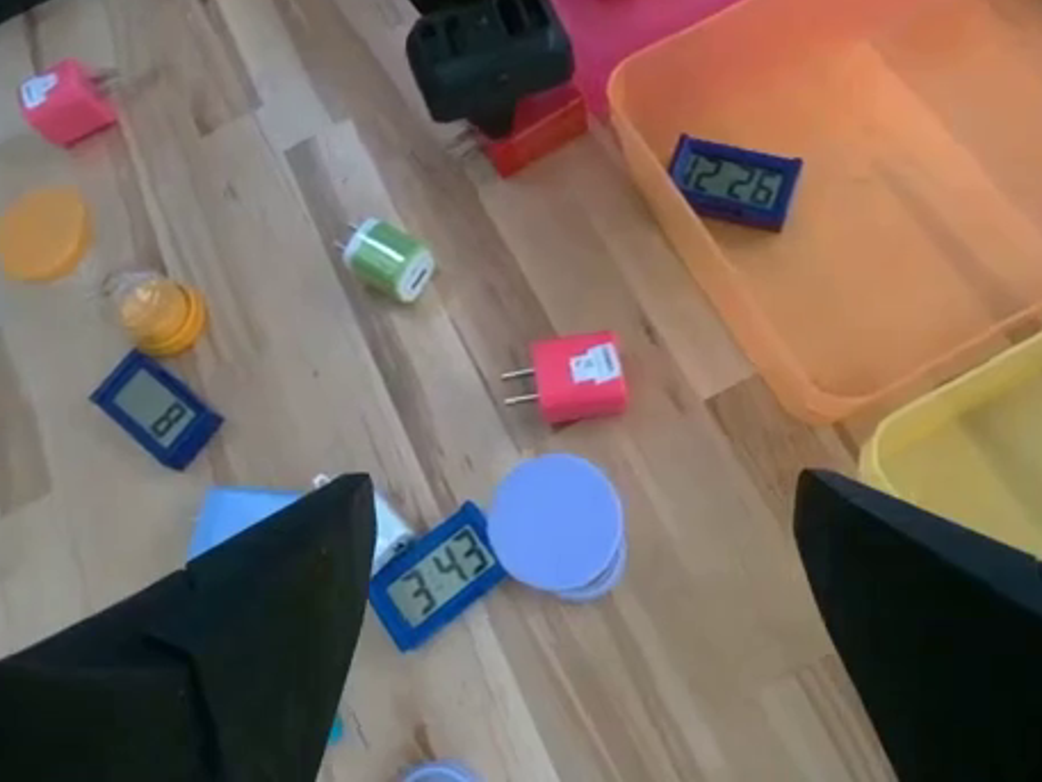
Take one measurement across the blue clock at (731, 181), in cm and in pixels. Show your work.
Actual size: about 3.6 cm
Edge pixels: (724, 219), (739, 148)
Size in the image = sqrt((739 - 724)^2 + (219 - 148)^2) = 73 px
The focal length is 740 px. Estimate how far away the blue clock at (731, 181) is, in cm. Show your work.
Depth = focal length * actual size / size in the image = 740 * 3.6 / 73 = 36.5 cm
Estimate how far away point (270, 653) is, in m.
0.07
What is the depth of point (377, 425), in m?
0.37
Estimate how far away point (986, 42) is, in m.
0.38
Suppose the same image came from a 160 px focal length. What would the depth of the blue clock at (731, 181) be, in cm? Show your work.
Depth = focal length * actual size / size in the image = 160 * 3.6 / 73 = 7.9 cm
